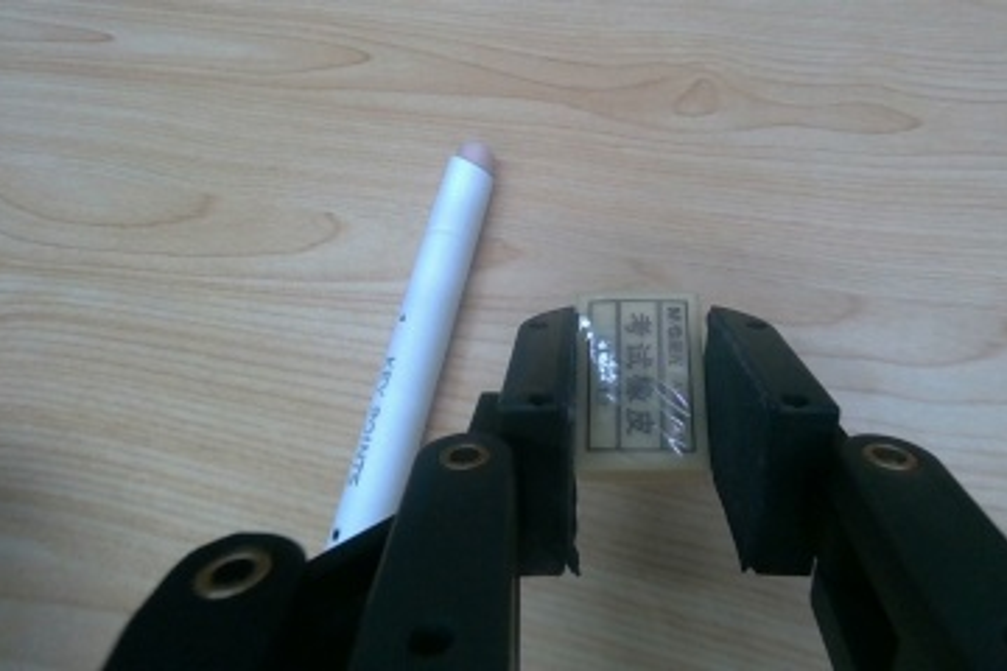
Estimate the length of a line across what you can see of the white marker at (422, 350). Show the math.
Actual size ≈ 1.2 cm
Endpoints: (392, 341), (442, 357)
Apparent size = √((442 - 392)² + (357 - 341)²) = 52 px
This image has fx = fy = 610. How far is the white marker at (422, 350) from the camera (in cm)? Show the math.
Distance = focal length · actual size / apparent size = 610 · 1.2 / 52 = 14.1 cm
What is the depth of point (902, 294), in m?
0.140
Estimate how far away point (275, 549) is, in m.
0.061
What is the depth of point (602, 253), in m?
0.153
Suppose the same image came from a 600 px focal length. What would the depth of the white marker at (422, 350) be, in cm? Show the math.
Distance = focal length · actual size / apparent size = 600 · 1.2 / 52 = 13.8 cm
